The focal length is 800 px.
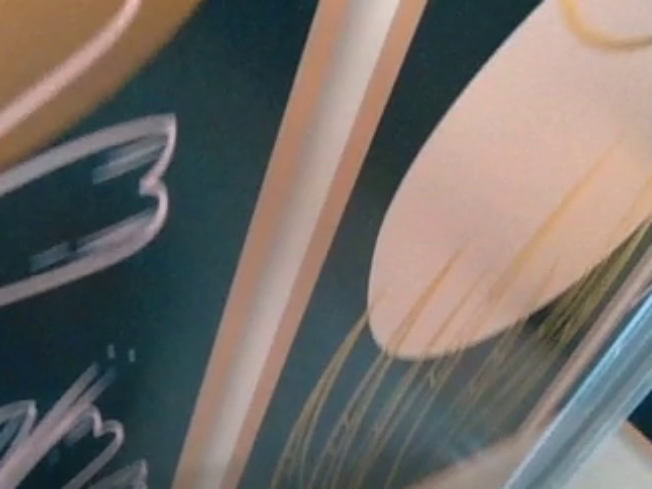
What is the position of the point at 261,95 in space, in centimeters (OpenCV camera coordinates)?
(-1.8, -4.1, 22.5)

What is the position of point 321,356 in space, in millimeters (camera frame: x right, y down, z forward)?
(-2, 50, 353)

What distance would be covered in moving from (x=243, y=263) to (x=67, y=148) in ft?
0.293

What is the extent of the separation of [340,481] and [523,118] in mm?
252

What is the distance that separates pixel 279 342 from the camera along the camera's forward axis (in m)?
0.322

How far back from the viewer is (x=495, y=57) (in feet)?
0.939

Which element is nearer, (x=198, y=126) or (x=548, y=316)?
(x=198, y=126)

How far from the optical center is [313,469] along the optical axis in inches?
17.18

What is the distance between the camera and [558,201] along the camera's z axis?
40.0 centimetres

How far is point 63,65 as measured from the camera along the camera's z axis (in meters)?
0.179

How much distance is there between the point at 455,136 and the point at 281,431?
0.164 metres

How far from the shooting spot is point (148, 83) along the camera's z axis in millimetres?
198

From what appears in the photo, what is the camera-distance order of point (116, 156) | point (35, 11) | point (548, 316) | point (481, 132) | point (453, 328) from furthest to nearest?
point (548, 316), point (453, 328), point (481, 132), point (116, 156), point (35, 11)

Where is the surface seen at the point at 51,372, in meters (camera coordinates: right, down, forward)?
(-0.087, 0.040, 0.245)

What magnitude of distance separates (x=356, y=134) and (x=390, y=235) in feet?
0.219

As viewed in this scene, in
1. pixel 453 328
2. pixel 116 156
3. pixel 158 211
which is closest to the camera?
pixel 116 156

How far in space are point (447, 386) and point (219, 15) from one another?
33.2 centimetres

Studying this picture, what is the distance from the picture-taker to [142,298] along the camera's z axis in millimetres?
250

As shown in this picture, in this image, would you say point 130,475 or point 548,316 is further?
point 548,316

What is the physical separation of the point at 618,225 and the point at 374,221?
22.8 cm

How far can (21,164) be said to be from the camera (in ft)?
0.620

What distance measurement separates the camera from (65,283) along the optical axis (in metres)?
0.224

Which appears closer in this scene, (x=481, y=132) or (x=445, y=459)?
(x=481, y=132)
